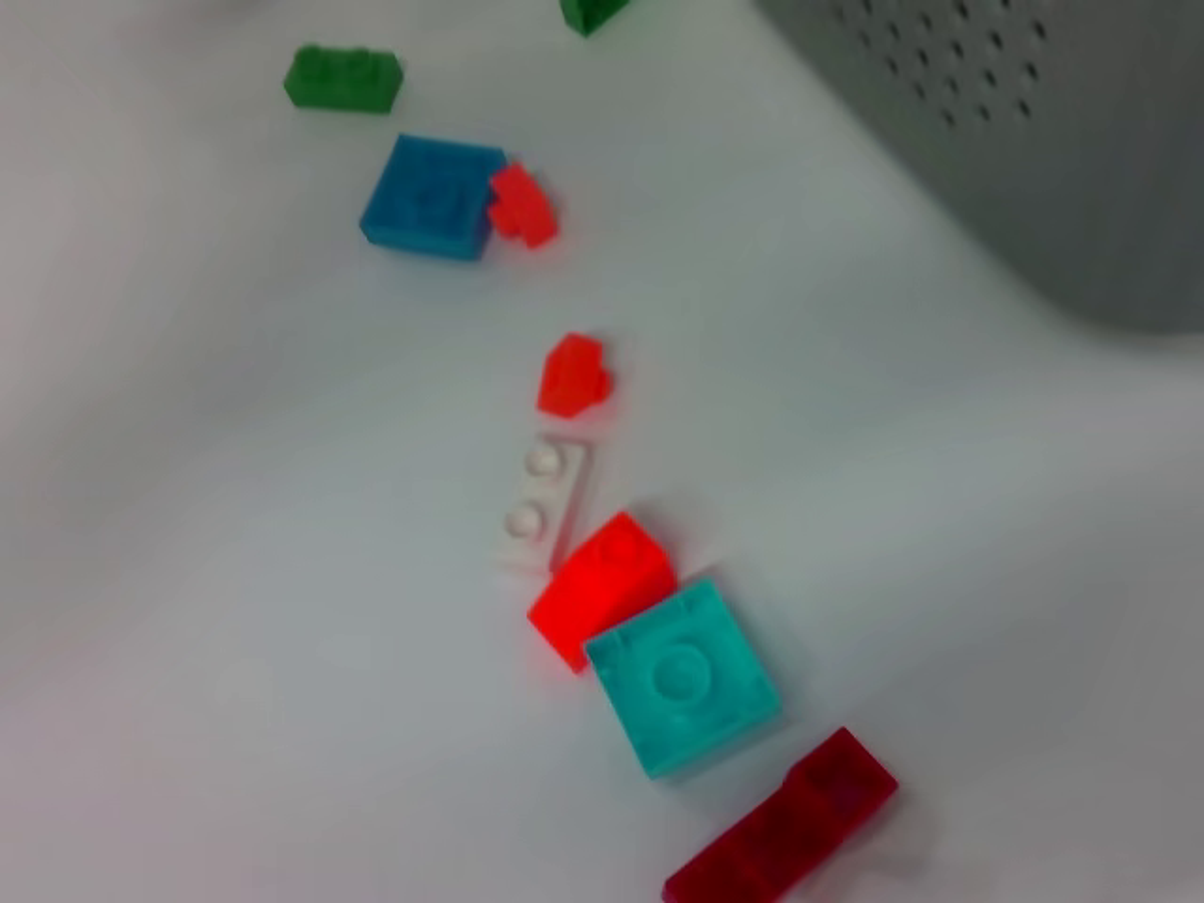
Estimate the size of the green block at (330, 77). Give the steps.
Real span ~ 3.4 cm
Opposite edges: (287, 74), (401, 84)
Span in pixels = sqrt((401 - 287)**2 + (84 - 74)**2) = 114 px
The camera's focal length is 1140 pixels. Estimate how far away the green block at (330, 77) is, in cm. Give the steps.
Depth = focal length * real span / span in pixels = 1140 * 3.4 / 114 = 34.0 cm
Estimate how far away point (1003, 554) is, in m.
0.249
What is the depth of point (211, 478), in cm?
29.4
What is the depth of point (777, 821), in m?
0.223
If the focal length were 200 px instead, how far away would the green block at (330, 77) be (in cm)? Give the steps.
Depth = focal length * real span / span in pixels = 200 * 3.4 / 114 = 6.0 cm
